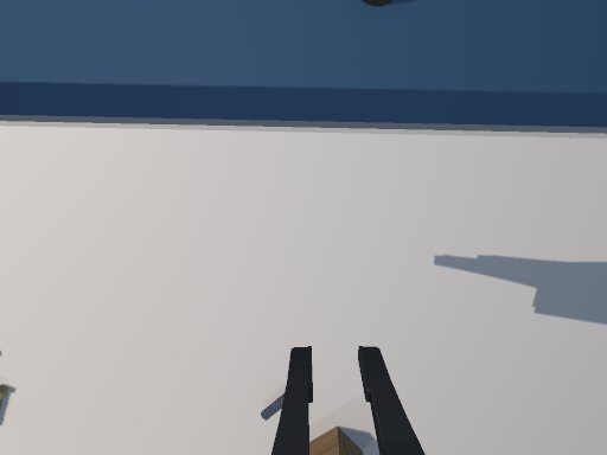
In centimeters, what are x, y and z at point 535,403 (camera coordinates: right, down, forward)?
(13.9, 10.5, 24.4)

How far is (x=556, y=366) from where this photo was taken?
23.4cm

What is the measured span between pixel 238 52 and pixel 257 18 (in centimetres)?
6.6

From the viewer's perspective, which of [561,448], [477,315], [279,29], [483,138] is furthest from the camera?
[279,29]

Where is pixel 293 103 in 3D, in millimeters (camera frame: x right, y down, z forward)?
(-19, -233, 764)

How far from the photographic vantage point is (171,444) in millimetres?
263

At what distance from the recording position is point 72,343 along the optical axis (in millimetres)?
236

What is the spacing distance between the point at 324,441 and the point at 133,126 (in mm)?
211

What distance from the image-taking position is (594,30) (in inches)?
27.88

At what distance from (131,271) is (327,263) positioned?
106mm

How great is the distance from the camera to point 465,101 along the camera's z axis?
0.755 metres

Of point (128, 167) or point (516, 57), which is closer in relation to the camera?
point (128, 167)

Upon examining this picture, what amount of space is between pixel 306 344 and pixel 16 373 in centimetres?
17.7

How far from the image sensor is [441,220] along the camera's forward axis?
204 mm

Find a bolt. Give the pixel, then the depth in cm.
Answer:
(273,408), 24.1 cm

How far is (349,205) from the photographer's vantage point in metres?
0.202

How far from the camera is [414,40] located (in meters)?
0.721
